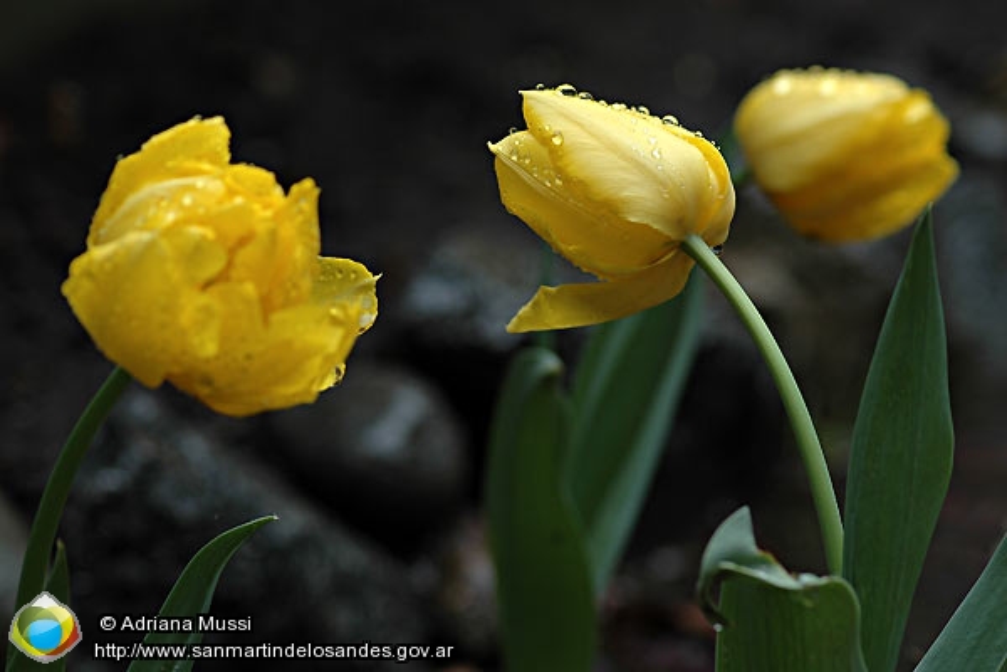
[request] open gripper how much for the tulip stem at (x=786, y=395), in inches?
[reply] 0.2 in
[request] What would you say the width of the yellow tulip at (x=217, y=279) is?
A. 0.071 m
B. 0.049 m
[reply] A
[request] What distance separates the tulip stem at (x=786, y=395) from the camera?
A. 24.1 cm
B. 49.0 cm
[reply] B
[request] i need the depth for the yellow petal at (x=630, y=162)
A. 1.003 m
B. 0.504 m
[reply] B
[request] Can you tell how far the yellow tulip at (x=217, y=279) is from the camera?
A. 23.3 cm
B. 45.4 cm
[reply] B
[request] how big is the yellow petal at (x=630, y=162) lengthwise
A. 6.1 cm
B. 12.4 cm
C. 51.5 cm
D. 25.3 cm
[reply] A
